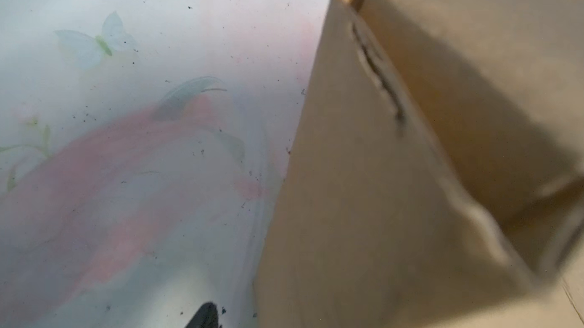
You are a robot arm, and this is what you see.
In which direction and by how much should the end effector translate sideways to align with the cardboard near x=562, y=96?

4.5 cm right

